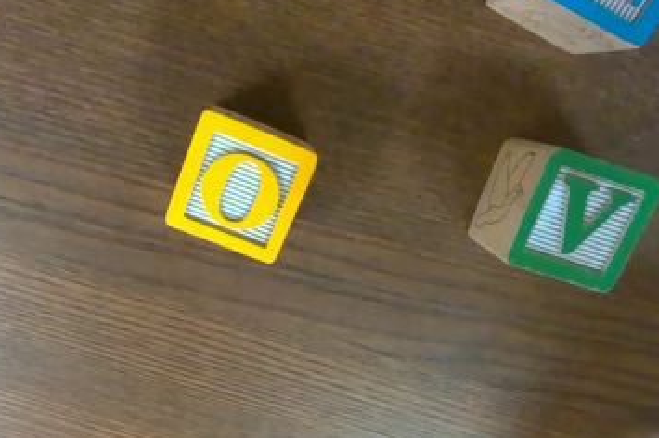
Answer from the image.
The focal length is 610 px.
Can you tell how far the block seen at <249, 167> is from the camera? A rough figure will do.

It's 15 cm away.

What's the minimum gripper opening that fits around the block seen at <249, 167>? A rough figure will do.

Maybe 3 cm.

